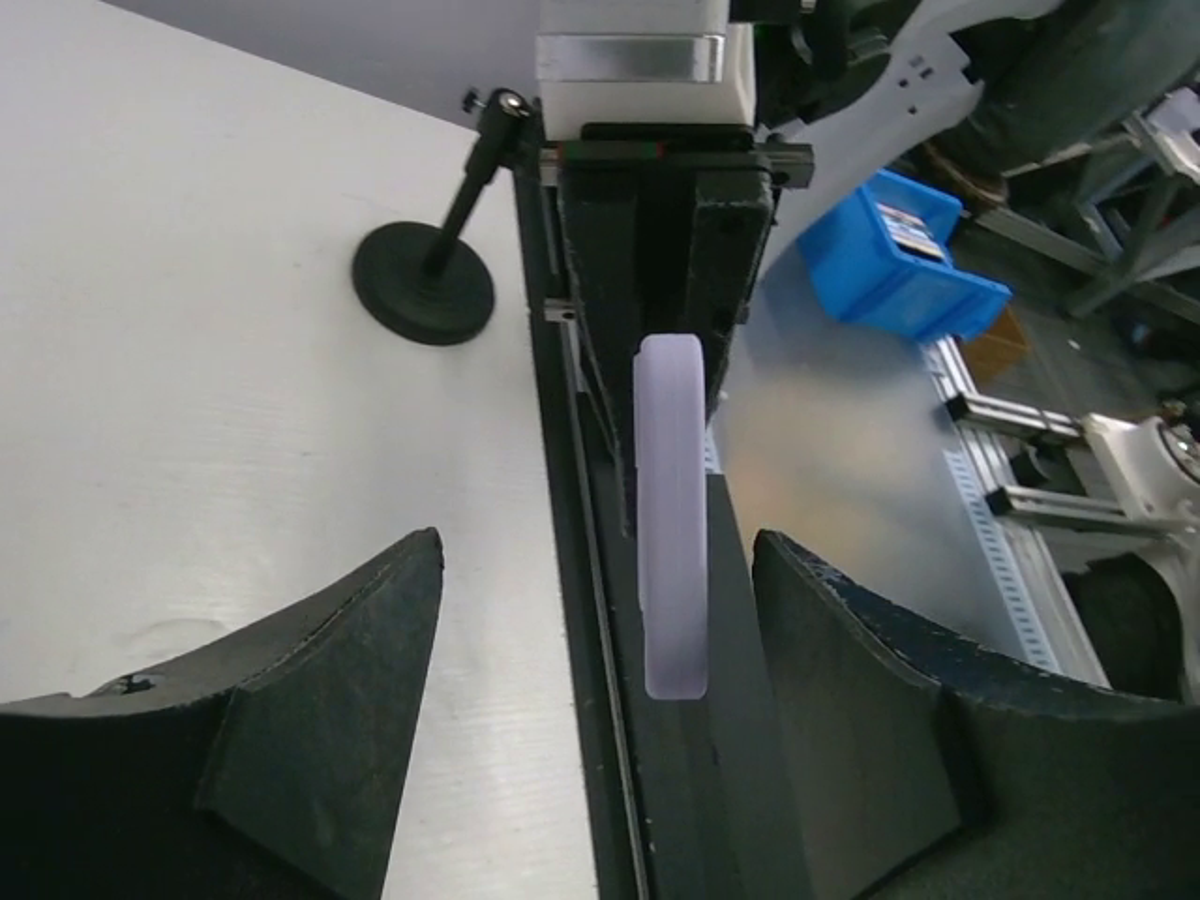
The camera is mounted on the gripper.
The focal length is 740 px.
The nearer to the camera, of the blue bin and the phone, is the phone.
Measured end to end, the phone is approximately 7 cm.
